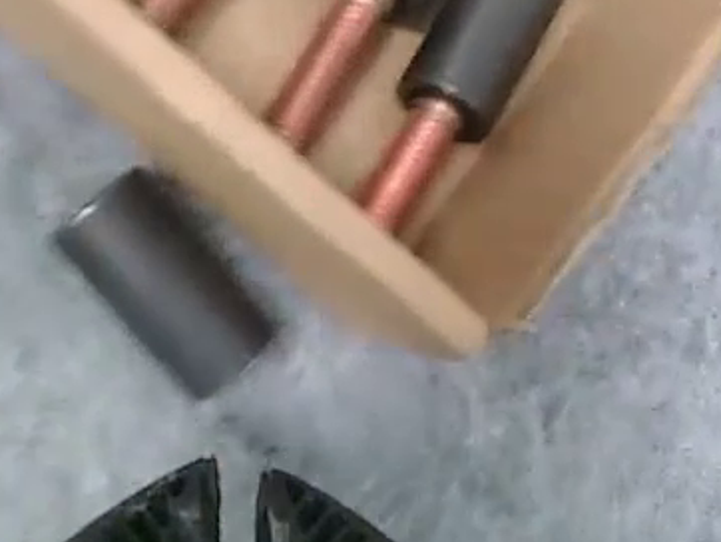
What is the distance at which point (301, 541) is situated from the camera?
11.2 cm

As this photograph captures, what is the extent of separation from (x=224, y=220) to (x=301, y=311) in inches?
0.84

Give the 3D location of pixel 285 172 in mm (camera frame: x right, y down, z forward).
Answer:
(-10, -13, 118)

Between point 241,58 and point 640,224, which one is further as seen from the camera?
point 640,224

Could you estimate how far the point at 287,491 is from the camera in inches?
4.77

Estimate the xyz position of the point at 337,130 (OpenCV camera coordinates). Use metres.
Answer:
(-0.004, -0.025, 0.164)

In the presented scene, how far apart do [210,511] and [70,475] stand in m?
0.037

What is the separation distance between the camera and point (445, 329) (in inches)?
4.99

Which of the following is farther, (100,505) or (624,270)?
(624,270)

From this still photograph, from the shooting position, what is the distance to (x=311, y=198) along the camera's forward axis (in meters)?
0.120

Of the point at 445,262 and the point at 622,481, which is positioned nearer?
the point at 445,262

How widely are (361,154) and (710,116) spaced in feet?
0.275

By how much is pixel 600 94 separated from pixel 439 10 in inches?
1.30

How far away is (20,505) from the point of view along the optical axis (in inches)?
5.46

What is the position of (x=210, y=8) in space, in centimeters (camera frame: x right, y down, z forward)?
(-2.6, -4.4, 15.6)

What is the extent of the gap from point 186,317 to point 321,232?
0.107 feet

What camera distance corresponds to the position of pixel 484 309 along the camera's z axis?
0.139 metres

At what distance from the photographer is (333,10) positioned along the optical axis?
0.157 metres

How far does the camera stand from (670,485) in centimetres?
19.0

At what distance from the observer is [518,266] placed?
5.52 inches

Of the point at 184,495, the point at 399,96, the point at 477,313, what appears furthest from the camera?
the point at 399,96

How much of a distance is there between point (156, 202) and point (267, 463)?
0.162 feet

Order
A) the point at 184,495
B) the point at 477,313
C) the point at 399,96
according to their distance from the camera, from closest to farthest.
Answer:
the point at 184,495
the point at 477,313
the point at 399,96
